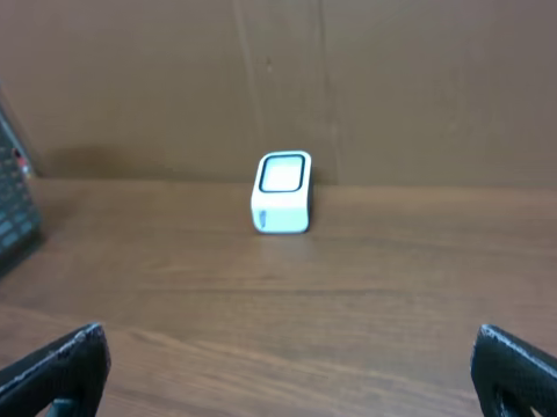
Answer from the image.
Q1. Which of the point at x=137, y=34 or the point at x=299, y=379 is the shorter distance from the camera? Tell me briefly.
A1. The point at x=299, y=379 is in front.

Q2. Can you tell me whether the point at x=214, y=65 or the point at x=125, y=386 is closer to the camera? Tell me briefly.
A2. Looks like the point at x=125, y=386.

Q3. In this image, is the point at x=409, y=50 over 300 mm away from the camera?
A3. Yes

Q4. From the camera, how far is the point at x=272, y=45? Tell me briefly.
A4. It's about 604 mm away.

